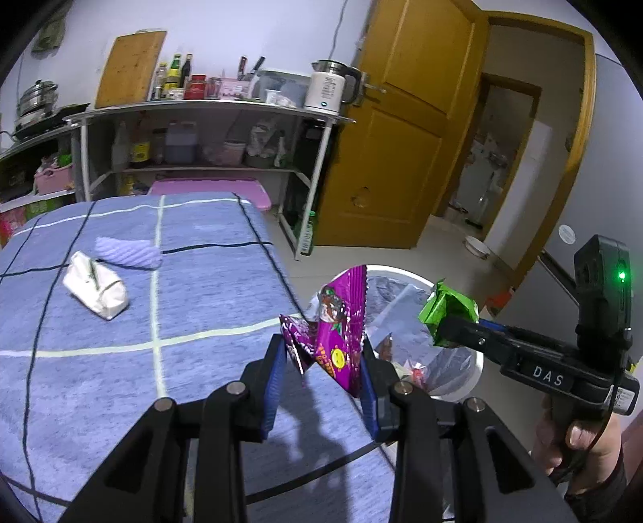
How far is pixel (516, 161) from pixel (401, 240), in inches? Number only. 61.7
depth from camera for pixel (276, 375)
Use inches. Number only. 3.5
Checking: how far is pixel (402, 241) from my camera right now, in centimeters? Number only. 162.5
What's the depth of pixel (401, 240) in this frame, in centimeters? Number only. 161.9
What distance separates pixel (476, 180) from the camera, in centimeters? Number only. 270.6
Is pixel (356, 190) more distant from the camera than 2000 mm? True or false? False
